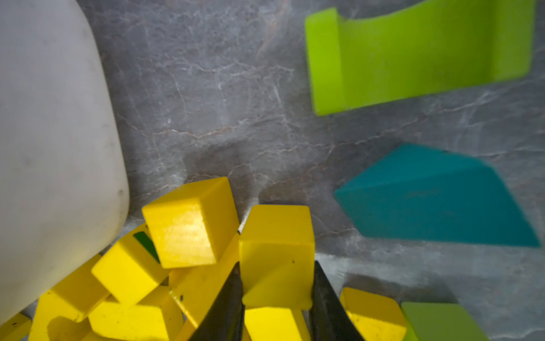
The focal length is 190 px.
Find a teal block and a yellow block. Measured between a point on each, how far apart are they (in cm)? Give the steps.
Teal block: pixel (428, 194), depth ≈ 6.3 cm
Yellow block: pixel (277, 237), depth ≈ 7.6 cm
Difference across the image ≈ 5.3 cm
Depth difference = 7.6 - 6.3 = 1.3 cm
Straight-line distance = √(difference across the image² + depth difference²) = √(5.3² + 1.3²) = 5.5 cm
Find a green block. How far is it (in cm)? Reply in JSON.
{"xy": [443, 45], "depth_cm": 6.3}
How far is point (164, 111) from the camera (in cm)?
10.3
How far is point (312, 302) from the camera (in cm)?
8.1
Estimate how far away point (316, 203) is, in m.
0.102
